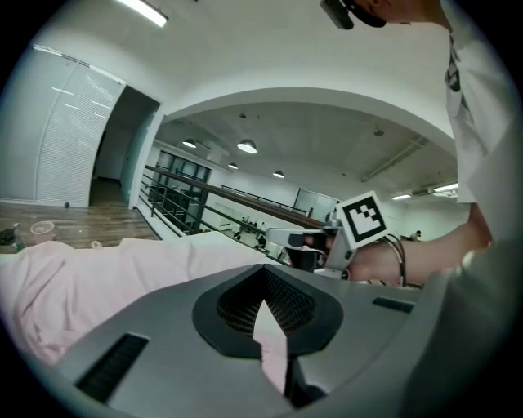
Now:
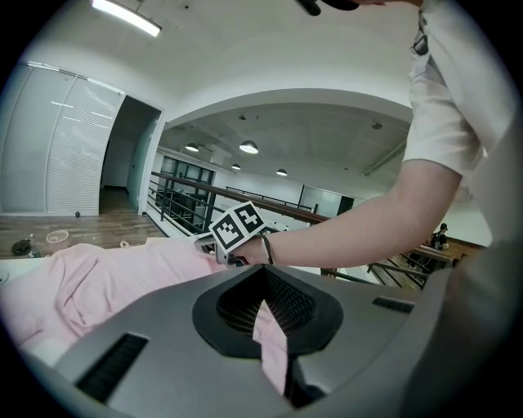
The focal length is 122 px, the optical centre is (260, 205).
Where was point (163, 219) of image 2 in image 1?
[153, 215]
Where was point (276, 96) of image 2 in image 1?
[279, 94]
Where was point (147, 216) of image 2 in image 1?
[137, 211]
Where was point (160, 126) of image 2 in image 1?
[158, 119]
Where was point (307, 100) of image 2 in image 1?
[311, 100]
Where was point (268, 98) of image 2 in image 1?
[270, 95]
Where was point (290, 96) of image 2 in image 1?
[294, 94]
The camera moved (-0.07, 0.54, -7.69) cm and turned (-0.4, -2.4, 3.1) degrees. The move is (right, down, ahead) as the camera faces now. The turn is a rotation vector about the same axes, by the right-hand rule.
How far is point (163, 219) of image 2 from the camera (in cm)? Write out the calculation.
Match in image 1: (153, 215)
Lens distortion: too large to triangulate
Depth ~ 205.5 cm
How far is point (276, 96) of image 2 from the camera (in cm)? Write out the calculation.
Match in image 1: (279, 94)
Lens distortion: too large to triangulate
Depth ~ 107.6 cm
